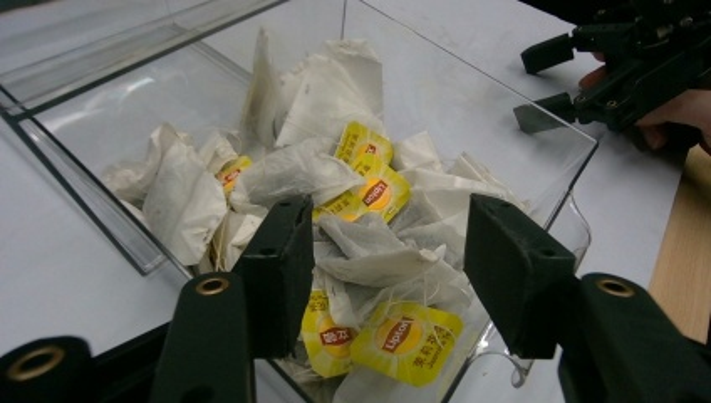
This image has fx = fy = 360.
Estimate the distance from the camera to the surface at (59, 29). Answer in millimetres. Tell me briefly. -> About 276 millimetres from the camera.
Tell me how far it is between the surface at (59, 29) and the surface at (134, 282). Answer in millimetres. Tell me briefly. -> Roughly 225 millimetres.
Which is closer to the camera if you compare the surface at (639, 160) and the surface at (123, 289)? Tell me briefly. -> The surface at (123, 289).
Can you tell how far the surface at (134, 282) is from the camera? Answer in millimetres. Tell me briefly. -> That's 186 millimetres.
Calculate the distance from the surface at (98, 96) to the surface at (473, 170). Answer in millimetres. Tell me briefly. -> About 258 millimetres, straight-line.
What's the z-distance of the surface at (98, 96) from the camera? Answer in millimetres. Tell me briefly. -> I'd estimate 254 millimetres.
If I'm looking through this camera, how far away is the surface at (463, 140)? Answer in millimetres. Tell me briefly. -> Its depth is about 193 millimetres.
Checking: how far is the surface at (473, 170) from my camera right now? Answer in millimetres. Tell me briefly. -> About 170 millimetres from the camera.
